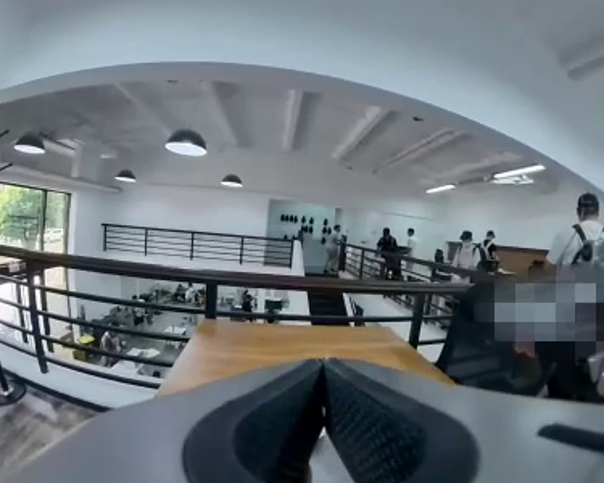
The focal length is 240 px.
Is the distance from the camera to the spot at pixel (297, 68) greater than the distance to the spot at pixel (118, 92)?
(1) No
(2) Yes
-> 1
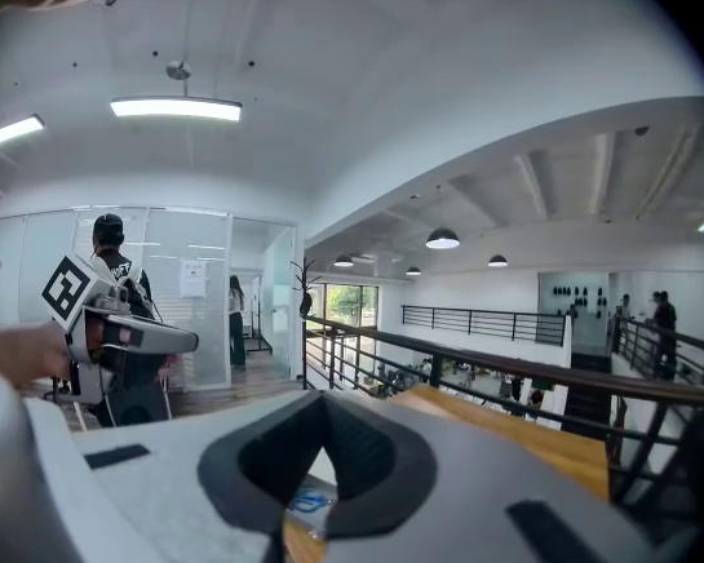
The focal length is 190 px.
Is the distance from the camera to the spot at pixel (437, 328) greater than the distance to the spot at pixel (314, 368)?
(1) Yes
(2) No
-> 1
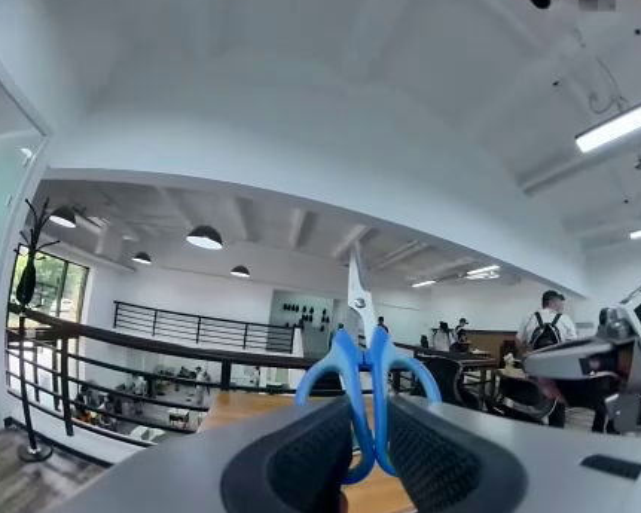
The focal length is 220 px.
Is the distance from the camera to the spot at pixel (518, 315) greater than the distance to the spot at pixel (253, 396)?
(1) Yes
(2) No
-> 1
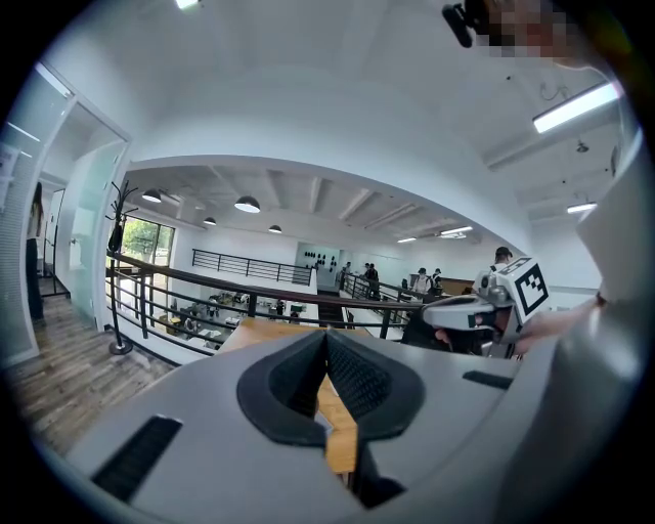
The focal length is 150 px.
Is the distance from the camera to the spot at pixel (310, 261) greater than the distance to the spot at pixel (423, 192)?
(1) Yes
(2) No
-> 1
